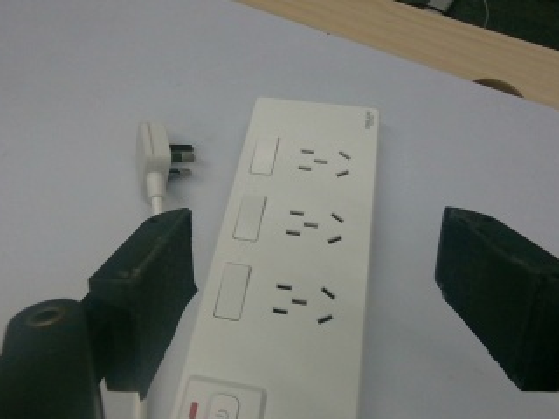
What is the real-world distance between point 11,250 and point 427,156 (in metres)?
0.284

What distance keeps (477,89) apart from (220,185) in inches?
7.97

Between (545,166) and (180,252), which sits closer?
(180,252)

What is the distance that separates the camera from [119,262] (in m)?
0.073

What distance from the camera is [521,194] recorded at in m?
0.244

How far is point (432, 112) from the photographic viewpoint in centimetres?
27.5

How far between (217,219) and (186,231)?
158 millimetres

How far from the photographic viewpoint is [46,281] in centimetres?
23.5

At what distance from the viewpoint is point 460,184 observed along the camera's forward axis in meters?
0.250

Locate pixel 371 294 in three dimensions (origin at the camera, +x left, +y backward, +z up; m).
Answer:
(-0.053, -0.220, -0.049)

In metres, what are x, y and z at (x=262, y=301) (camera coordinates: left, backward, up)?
(0.009, -0.197, -0.047)

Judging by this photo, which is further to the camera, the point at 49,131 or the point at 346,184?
the point at 49,131

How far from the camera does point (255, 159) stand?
0.236 m

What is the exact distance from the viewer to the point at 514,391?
0.194 meters

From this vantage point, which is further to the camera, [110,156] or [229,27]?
[229,27]

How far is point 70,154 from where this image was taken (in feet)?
0.920

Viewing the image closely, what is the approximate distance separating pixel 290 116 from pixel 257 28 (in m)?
0.128
